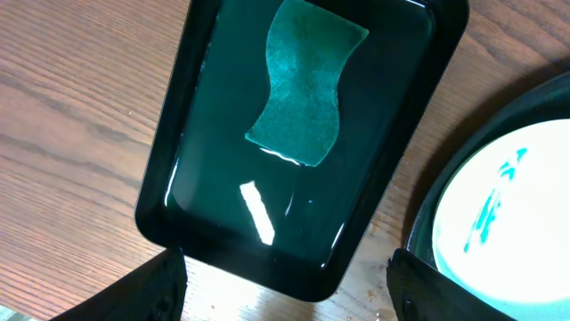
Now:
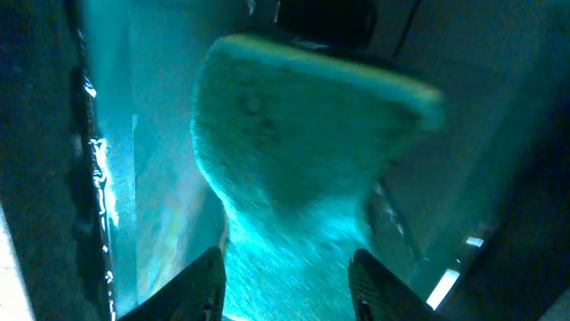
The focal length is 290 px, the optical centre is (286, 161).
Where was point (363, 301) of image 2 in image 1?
on the gripper
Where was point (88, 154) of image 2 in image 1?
[203, 50]
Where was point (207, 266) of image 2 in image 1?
on the gripper
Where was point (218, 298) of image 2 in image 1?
on the gripper
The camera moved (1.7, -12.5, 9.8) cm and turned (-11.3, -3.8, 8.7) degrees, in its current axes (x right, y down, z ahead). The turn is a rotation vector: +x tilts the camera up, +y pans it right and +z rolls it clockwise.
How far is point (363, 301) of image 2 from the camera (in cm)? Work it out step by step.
Match in image 1: it moves with the camera, so can't triangulate
Depth ~ 8.2 cm
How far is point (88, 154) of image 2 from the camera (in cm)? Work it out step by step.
Match in image 1: (203, 50)
Lens distortion: small
With the camera's turn undone = (203, 50) rotated by (11.3, 3.8, -8.7) degrees = (195, -4)
Shift in y = -4 - 154 = -158 px
Pixels from centre = -4 - 161 = -165 px
Depth = (focal length * move down - pixels from centre * move ahead) / shift = (290 * (-12.5) - (-165) * 9.8) / (-158) = (-3625 - (-1617)) / (-158) = -2008 / (-158) = 12.7 cm
